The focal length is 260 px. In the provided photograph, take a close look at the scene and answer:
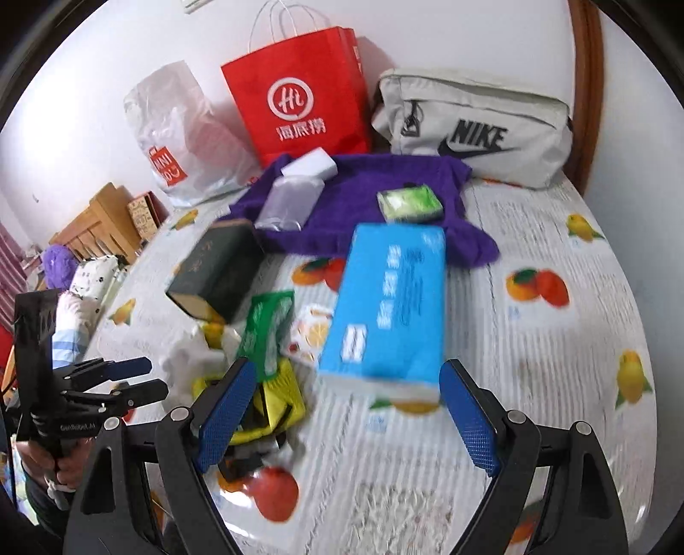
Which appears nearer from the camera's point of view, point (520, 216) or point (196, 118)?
point (520, 216)

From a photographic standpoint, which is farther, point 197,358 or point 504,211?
point 504,211

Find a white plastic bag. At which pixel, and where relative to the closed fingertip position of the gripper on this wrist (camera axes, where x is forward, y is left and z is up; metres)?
[179,132], offset (0.216, 0.311, 0.327)

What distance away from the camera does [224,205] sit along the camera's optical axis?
1.557 ft

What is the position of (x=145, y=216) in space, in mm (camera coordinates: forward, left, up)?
(724, 735, 270)

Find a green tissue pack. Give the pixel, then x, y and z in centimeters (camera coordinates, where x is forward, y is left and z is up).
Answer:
(410,203), at (31.1, -7.8, 10.9)

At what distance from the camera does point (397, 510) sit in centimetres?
14.5

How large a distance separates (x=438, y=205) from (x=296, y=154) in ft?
1.012

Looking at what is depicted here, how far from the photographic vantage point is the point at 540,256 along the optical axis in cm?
25.9

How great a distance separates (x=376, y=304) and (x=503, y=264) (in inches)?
6.86

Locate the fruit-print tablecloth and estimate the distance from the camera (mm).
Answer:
(555,341), 195 mm

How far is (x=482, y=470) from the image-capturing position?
149mm

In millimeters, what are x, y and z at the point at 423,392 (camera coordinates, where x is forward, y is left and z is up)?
(170, -54, -72)

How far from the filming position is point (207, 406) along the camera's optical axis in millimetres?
74

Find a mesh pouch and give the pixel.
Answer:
(291,203)

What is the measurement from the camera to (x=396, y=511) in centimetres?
14.4

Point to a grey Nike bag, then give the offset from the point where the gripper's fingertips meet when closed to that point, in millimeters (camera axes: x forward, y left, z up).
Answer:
(475, 128), offset (181, -193, 282)

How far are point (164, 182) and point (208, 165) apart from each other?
0.141 m

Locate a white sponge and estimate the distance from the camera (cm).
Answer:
[310, 164], 39.0 cm

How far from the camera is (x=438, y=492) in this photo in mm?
147

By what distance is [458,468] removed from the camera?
15.5 cm

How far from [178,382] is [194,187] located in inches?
16.58

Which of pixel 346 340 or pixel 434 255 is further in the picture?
pixel 434 255
